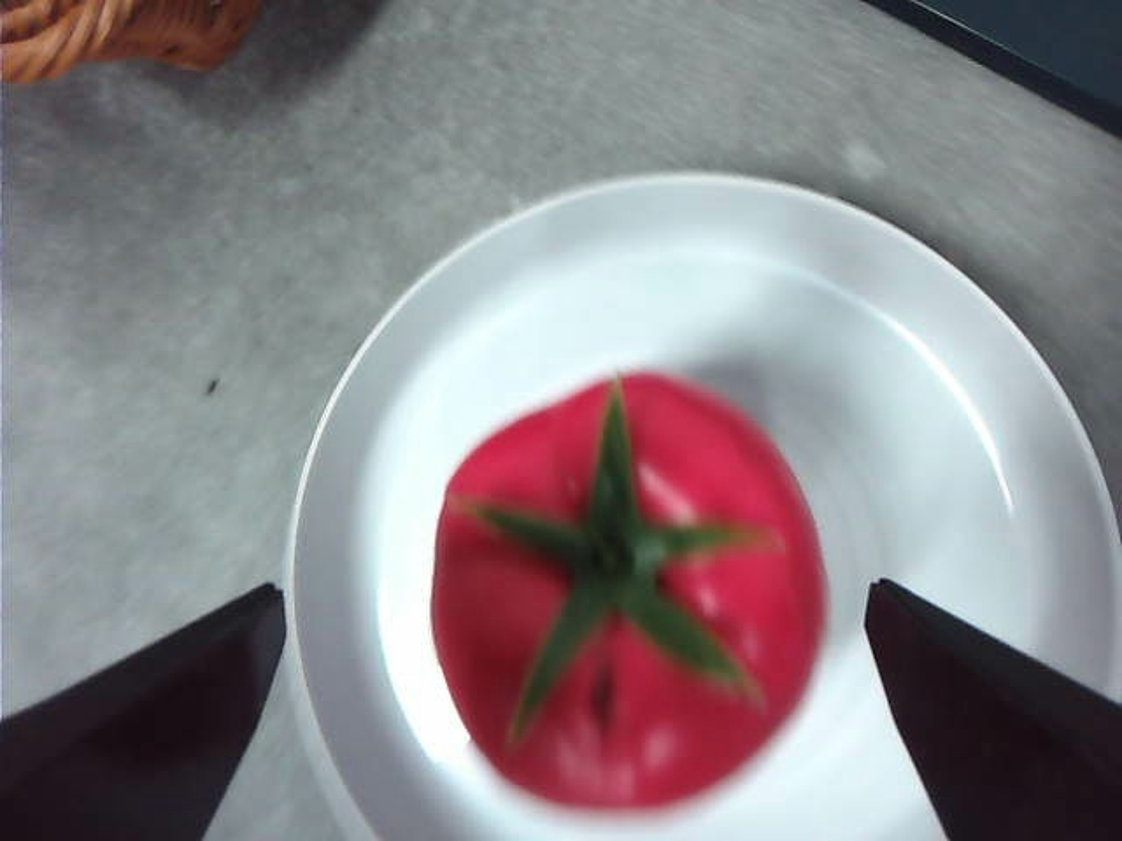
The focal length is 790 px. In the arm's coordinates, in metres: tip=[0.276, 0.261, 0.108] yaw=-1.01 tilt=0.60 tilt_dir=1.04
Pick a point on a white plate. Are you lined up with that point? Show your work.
White plate: pixel (439, 351)
Where the gripper would land, going straight down: (599, 603)
Gap right in the image ~ -0.058 m
Gap up in the image ~ 0.059 m
Image right, in the arm's axes = (cos(yaw), sin(yaw)) = (cos(-1.01), sin(-1.01)) = (0.532, -0.847)
Image up, in the arm's axes = (-sin(yaw), cos(yaw)) = (0.847, 0.532)
Move = gap right * image right + gap up * image up = -0.058 * (0.532, -0.847) + 0.059 * (0.847, 0.532) = (0.019, 0.081) m
Goal = tip + move = (0.276, 0.261) + (0.019, 0.081) = (0.295, 0.342) m
Distance to move = sqrt(0.019**2 + 0.081**2) = 0.083 m
Lined up (within 0.02 m)? 0.083 >= 0.02, so no
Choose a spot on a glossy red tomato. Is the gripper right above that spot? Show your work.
Glossy red tomato: pixel (628, 582)
Where the gripper would land, going straight down: (599, 603)
Gap right in the image ~ 0.004 m
Gap up in the image ~ 0.003 m
Image right, in the arm's axes = (cos(yaw), sin(yaw)) = (cos(-1.01), sin(-1.01)) = (0.532, -0.847)
Image up, in the arm's axes = (-sin(yaw), cos(yaw)) = (0.847, 0.532)
Move = gap right * image right + gap up * image up = 0.004 * (0.532, -0.847) + 0.003 * (0.847, 0.532) = (0.005, -0.002) m
Goal = tip + move = (0.276, 0.261) + (0.005, -0.002) = (0.281, 0.259) m
Distance to move = sqrt(0.005**2 + (-0.002)**2) = 0.005 m
Lined up (within 0.02 m)? 0.005 < 0.02, so yes
